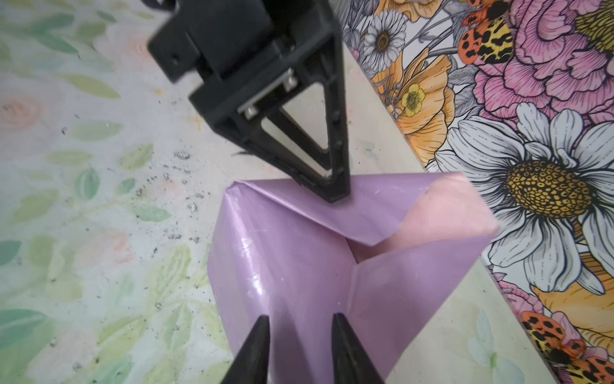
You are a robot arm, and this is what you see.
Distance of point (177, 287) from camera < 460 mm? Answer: Yes.
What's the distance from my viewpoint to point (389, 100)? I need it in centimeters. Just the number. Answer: 55.8
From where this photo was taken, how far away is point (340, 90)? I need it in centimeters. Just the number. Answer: 9.1
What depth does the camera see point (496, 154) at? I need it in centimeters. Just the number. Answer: 39.7
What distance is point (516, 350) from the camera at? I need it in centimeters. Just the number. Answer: 35.5
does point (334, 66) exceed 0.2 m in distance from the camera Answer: No.
